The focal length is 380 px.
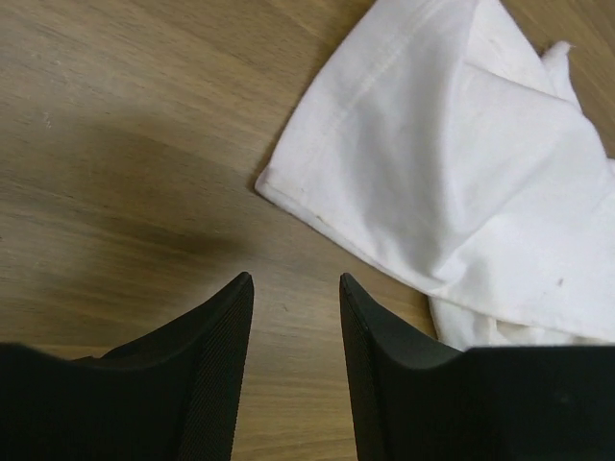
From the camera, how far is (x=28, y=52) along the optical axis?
121mm

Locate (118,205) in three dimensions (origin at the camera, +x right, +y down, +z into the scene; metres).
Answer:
(-0.073, -0.011, 0.143)

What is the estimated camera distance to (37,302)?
138 mm

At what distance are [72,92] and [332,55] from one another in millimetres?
105

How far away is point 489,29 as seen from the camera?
0.627 feet

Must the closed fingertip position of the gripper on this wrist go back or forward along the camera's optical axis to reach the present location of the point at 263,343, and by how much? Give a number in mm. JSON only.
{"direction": "forward", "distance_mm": 36}

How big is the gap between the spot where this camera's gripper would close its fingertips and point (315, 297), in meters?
0.046

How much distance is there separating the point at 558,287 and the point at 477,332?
0.068 m

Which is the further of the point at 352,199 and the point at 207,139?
the point at 352,199

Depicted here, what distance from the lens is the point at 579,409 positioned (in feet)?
0.098

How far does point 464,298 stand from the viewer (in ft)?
0.737

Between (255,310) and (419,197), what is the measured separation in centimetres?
9.4

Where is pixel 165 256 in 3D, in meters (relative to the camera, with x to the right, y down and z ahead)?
(-0.060, 0.009, 0.155)

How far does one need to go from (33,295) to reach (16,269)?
0.036 feet

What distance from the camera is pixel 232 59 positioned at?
0.490 feet

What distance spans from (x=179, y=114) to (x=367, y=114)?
0.268ft

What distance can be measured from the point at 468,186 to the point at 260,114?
10.2cm

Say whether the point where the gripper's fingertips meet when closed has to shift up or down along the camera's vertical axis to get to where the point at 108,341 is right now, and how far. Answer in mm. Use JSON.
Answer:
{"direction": "down", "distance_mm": 24}

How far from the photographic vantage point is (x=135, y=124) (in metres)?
0.139

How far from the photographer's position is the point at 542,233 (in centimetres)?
22.8

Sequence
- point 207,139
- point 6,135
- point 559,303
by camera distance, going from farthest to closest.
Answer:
point 559,303
point 207,139
point 6,135

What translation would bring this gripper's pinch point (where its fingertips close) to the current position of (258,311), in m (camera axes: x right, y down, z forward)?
(-0.018, 0.018, 0.030)

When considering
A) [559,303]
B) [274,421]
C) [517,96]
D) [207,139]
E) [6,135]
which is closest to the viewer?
[6,135]

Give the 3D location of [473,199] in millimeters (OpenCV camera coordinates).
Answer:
(79, -17, 181)

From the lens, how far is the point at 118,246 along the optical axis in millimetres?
146

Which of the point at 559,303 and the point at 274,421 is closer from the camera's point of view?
the point at 274,421
